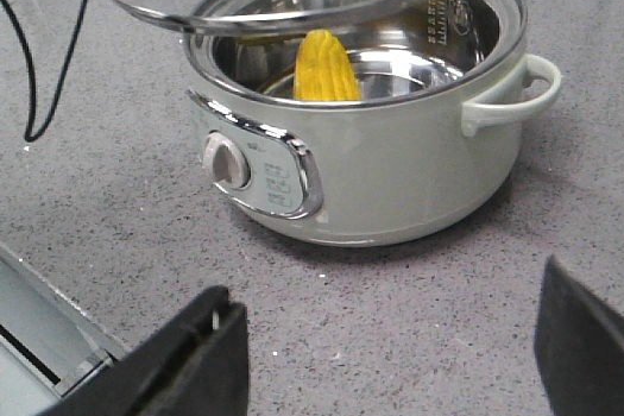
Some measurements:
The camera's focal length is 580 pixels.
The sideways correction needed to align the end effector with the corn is 4.5 cm left.
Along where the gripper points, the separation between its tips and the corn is 33.2 cm.
